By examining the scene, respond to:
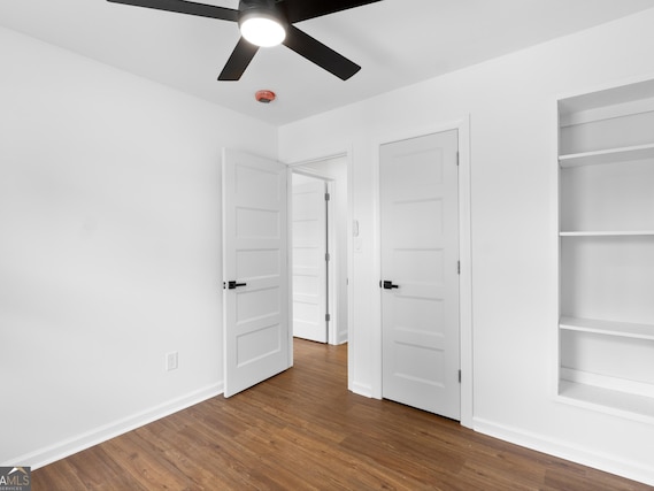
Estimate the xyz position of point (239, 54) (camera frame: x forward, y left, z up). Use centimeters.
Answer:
(166, 43, 93)

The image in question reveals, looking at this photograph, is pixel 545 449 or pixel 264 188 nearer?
pixel 545 449

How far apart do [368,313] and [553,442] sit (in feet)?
4.87

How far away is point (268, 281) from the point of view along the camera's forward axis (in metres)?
3.34

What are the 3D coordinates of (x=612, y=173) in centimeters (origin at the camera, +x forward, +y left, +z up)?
(214, -178, 45)

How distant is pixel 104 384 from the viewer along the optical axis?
2325mm

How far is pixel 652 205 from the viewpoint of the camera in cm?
202

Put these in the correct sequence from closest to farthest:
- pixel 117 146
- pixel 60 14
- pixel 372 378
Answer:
pixel 60 14, pixel 117 146, pixel 372 378

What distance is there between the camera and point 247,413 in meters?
2.67

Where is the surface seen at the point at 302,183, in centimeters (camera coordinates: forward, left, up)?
(467, 33, 85)

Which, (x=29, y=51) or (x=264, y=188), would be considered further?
(x=264, y=188)

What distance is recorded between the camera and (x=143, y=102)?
8.38 feet

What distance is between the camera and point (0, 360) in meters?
1.91

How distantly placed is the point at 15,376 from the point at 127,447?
2.61 ft

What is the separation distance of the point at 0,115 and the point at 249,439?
97.6 inches

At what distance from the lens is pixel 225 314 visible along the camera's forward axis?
291cm

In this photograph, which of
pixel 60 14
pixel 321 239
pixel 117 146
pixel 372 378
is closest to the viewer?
pixel 60 14

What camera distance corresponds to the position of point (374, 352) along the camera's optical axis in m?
2.92

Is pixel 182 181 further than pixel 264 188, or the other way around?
pixel 264 188

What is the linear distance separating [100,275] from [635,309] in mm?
3420

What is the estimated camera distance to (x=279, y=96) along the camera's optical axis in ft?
9.41

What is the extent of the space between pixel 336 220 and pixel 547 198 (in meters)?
2.67

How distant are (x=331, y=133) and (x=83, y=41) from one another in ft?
6.29
